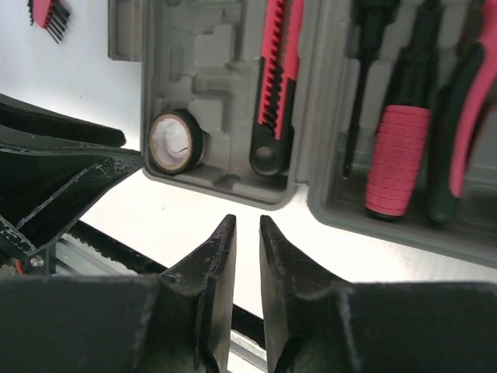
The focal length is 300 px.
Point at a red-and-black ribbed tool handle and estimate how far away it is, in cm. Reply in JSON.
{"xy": [402, 130], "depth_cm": 14.1}
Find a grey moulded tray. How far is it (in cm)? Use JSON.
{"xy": [197, 47], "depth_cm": 19.4}
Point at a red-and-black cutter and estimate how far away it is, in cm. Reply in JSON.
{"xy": [273, 130], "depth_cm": 17.6}
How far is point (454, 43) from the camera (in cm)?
13.6
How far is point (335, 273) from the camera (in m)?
0.19
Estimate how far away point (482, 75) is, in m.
0.12
